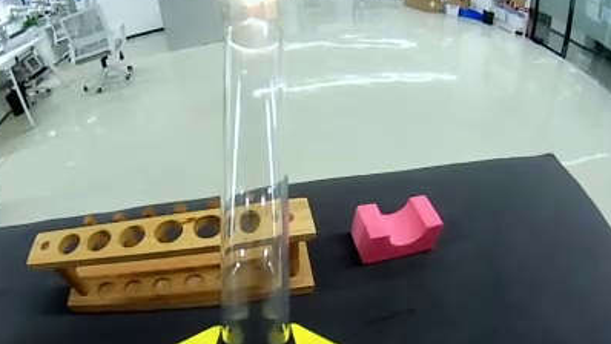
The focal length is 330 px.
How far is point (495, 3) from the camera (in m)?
3.67
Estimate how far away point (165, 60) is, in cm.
320.6
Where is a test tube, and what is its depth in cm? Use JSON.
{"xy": [255, 275], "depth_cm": 9.4}
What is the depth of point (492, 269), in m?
0.27
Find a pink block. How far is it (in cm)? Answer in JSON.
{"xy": [409, 231], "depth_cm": 29.0}
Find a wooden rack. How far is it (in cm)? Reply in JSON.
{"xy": [128, 249], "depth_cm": 22.2}
